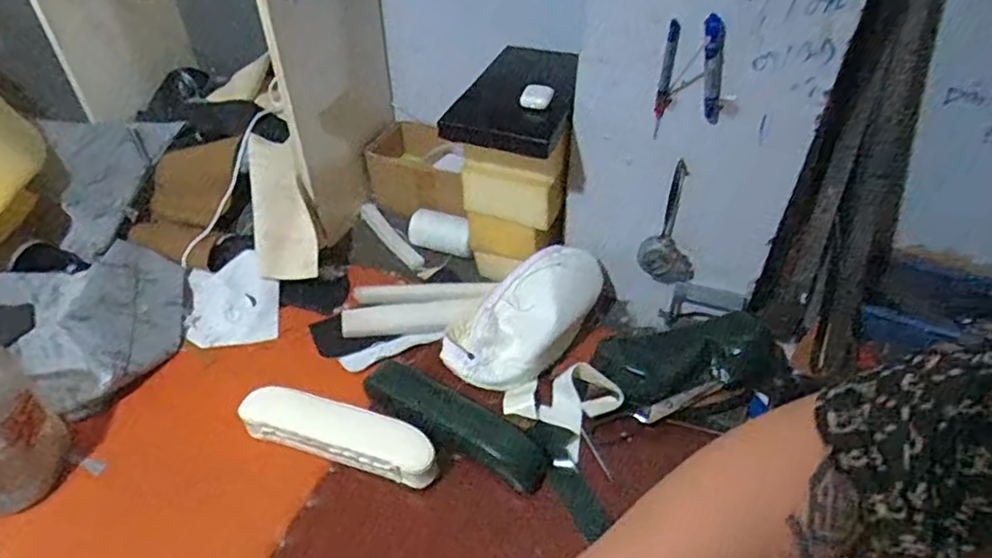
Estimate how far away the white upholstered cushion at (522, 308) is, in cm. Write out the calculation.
Opposite edges: (462, 379), (596, 258)
Actual size ≈ 28.5 cm
Size in pixels = √((596 - 462)² + (379 - 258)²) = 181 px
Focal length ≈ 630 px
Depth = focal length · actual size / size in pixels = 630 · 28.5 / 181 = 99.2 cm
